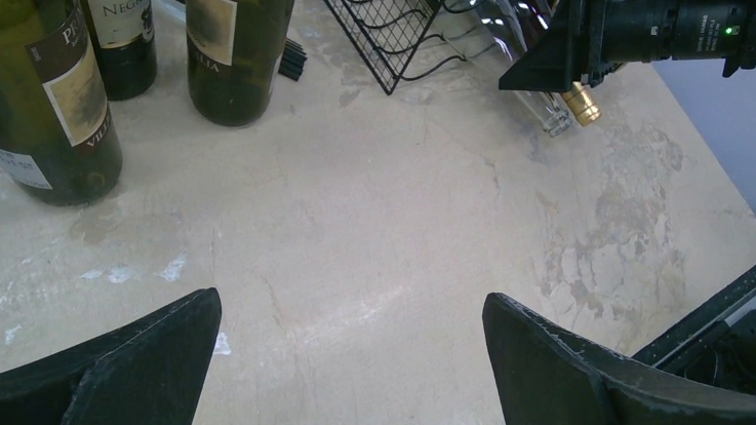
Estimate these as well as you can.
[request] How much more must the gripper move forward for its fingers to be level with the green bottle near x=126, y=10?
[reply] 23.5 centimeters.
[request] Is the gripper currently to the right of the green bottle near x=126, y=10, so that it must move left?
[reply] Yes.
